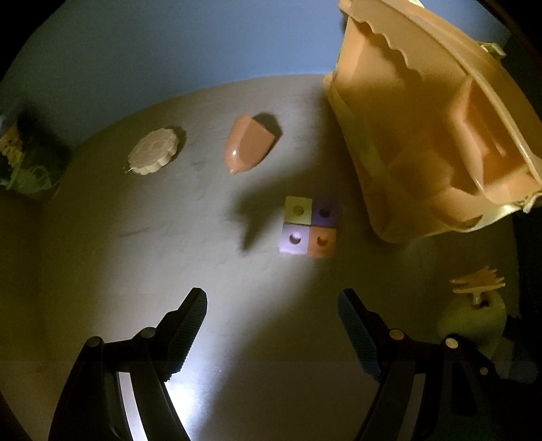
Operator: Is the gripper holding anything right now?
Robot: No, its black fingers are open with nothing between them.
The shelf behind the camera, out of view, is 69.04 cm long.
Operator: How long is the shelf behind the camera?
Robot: 69.04 cm
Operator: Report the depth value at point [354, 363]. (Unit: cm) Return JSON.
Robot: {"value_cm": 15.8}
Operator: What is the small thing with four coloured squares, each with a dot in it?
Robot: It looks like a small toy block with a dot on each of its four coloured squares.
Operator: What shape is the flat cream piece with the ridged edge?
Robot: Round
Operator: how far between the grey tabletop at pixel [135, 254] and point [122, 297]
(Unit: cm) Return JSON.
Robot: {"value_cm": 5.3}
